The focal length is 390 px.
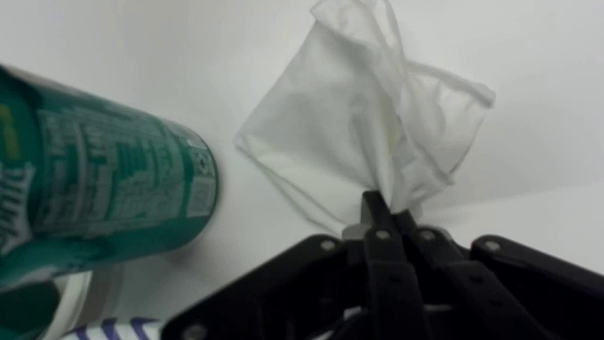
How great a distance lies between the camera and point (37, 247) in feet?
0.324

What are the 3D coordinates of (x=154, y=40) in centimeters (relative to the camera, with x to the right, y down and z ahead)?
(-7.9, -6.9, 21.3)

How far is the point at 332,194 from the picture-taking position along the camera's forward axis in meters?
0.176

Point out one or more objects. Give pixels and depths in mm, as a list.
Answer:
- green soda can [123, 168]: 122 mm
- crumpled white paper towel [328, 114]: 169 mm

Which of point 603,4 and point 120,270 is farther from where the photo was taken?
point 120,270

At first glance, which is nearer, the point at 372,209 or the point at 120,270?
the point at 372,209

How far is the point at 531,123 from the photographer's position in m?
0.172

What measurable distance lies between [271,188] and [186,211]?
1.79 inches

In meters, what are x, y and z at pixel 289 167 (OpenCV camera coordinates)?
(-0.006, -0.001, 0.185)

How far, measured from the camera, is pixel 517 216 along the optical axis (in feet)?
0.558

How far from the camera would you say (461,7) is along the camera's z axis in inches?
7.14

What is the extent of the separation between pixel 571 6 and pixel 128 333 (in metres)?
0.234

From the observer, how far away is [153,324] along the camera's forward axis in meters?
0.161

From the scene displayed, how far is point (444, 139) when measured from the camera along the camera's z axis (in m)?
0.171

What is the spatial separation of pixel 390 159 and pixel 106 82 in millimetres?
160

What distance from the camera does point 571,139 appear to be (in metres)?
0.168

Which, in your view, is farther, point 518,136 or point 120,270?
point 120,270

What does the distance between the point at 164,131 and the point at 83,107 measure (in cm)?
4.2
